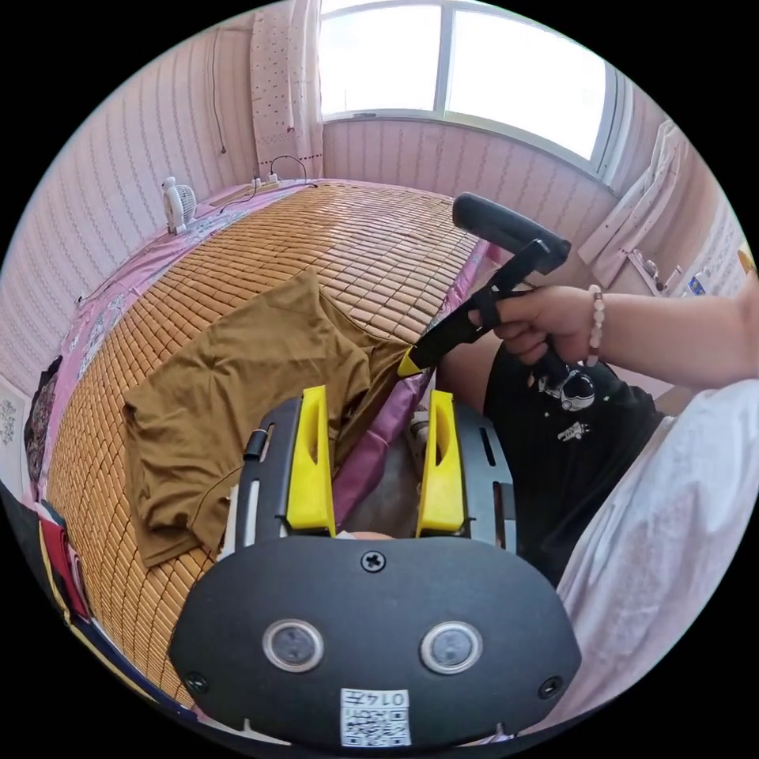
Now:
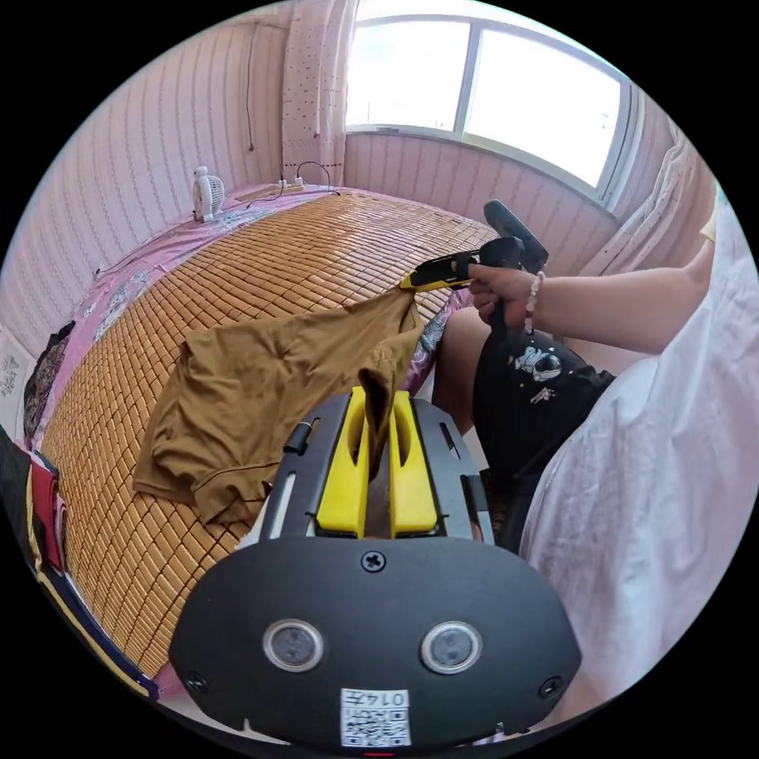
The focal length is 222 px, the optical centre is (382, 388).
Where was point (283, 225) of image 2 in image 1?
[256, 227]
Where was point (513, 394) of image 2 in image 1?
[536, 423]
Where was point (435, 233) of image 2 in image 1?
[423, 218]
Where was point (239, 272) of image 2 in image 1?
[208, 288]
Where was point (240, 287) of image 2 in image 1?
[208, 306]
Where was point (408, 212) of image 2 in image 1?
[392, 197]
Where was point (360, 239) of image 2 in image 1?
[339, 233]
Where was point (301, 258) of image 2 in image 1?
[273, 264]
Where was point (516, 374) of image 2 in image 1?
[540, 399]
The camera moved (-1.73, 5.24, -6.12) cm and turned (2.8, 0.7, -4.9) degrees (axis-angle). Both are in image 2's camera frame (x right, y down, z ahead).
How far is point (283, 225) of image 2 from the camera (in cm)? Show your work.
Match in image 1: (256, 227)
Lens distortion: too large to triangulate
Estimated depth ≈ 60.3 cm
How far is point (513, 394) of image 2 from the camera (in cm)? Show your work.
Match in image 1: (536, 423)
Lens distortion: too large to triangulate
Estimated depth ≈ 26.1 cm
